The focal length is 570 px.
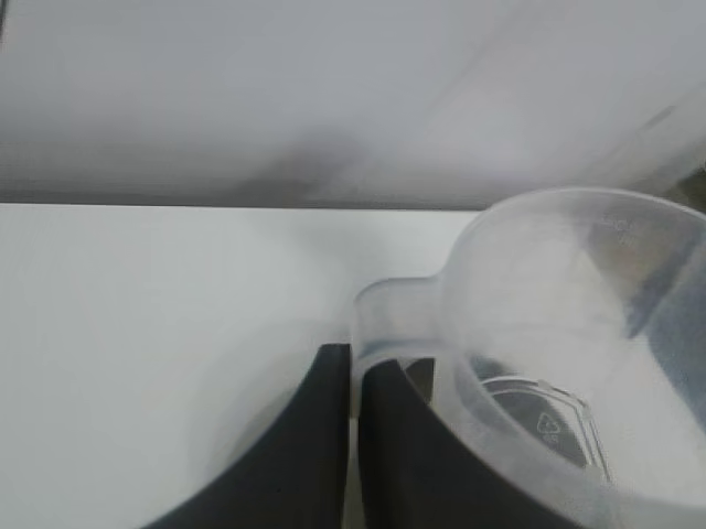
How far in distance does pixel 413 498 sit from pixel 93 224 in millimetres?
468

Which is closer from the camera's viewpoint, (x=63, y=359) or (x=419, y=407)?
(x=419, y=407)

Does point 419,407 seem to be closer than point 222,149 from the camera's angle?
Yes

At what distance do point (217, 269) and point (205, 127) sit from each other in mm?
125

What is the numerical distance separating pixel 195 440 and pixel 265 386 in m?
0.073

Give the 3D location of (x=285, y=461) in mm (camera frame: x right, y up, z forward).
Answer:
(-10, -28, 76)

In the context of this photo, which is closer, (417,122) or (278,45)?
(278,45)

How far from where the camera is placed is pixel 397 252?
2.145 ft

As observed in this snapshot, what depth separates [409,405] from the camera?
0.092 metres

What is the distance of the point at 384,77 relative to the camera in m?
0.510

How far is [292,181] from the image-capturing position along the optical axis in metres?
0.606

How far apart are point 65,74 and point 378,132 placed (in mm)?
288

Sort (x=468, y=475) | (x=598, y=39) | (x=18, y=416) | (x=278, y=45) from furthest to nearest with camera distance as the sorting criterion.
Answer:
(x=598, y=39)
(x=278, y=45)
(x=18, y=416)
(x=468, y=475)

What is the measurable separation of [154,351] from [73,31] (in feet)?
0.754

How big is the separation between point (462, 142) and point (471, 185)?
0.105 m

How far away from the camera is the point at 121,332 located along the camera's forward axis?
0.430m

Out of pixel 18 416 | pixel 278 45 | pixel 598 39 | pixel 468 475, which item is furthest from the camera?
pixel 598 39

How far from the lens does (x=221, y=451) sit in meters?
0.413

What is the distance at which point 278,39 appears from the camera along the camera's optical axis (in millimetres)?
439

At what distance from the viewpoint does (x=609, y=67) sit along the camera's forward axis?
1.953 feet

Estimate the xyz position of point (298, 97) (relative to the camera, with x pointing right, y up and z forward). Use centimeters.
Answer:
(-5.4, 13.3, 49.9)

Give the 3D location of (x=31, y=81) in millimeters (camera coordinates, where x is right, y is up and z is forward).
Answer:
(-222, 115, 389)

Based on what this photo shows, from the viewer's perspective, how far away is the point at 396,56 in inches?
19.38
